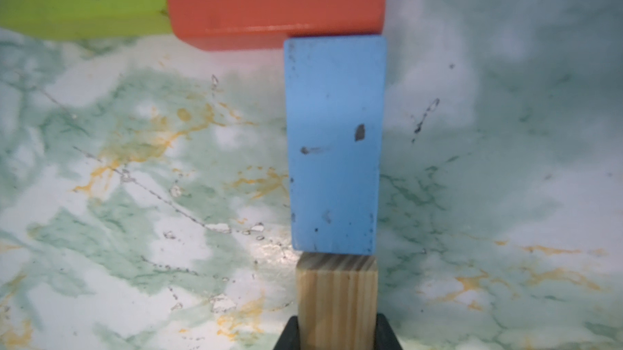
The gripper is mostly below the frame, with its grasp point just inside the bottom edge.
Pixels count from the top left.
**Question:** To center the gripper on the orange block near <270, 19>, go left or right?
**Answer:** left

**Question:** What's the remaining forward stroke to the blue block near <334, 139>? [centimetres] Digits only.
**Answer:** 0.6

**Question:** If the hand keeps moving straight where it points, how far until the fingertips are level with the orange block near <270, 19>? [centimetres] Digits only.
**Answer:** 1.4

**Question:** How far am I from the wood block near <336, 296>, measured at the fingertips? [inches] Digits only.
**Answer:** 0.9

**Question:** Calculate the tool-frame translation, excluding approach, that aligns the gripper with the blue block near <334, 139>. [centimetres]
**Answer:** 0.2 right / 7.2 up

